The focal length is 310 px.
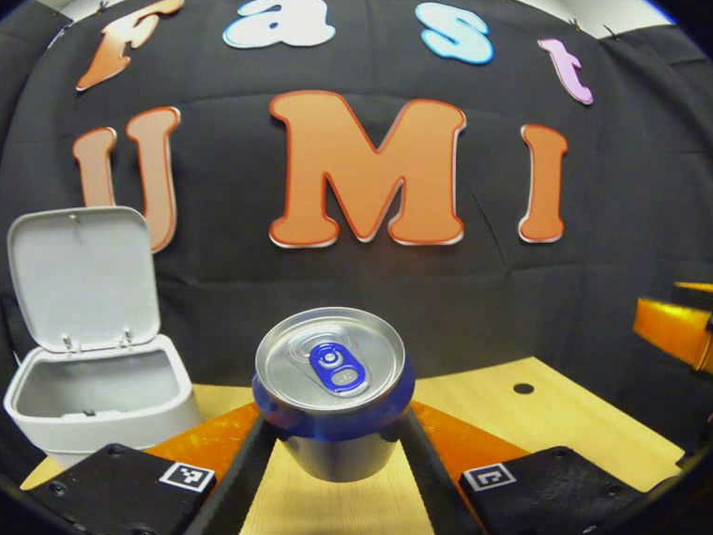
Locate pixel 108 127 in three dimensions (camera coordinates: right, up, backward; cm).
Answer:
(-56.1, 36.3, -43.7)

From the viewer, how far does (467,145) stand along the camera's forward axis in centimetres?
52.5

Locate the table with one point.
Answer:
[579,427]

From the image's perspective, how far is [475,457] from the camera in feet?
0.26

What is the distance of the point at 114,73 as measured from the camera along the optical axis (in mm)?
407

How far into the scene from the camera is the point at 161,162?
466 millimetres

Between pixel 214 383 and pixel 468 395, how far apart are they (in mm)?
600

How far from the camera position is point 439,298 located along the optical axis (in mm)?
596

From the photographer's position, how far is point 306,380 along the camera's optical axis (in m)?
0.10

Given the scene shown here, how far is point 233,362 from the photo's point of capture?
58.2 cm

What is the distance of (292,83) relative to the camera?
47.2 cm

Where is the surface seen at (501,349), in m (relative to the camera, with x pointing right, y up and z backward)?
(0.366, -0.234, -0.667)

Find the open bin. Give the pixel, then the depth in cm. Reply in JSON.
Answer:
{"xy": [96, 393], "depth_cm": 28.9}

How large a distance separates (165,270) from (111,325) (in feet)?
0.76

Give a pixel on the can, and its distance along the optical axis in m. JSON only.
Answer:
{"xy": [329, 385], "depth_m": 0.095}

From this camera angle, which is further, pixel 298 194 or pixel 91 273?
pixel 298 194

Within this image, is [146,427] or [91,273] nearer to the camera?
[146,427]

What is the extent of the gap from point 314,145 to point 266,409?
0.50 metres

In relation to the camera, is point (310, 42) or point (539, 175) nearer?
point (310, 42)

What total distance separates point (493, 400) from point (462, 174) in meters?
0.58
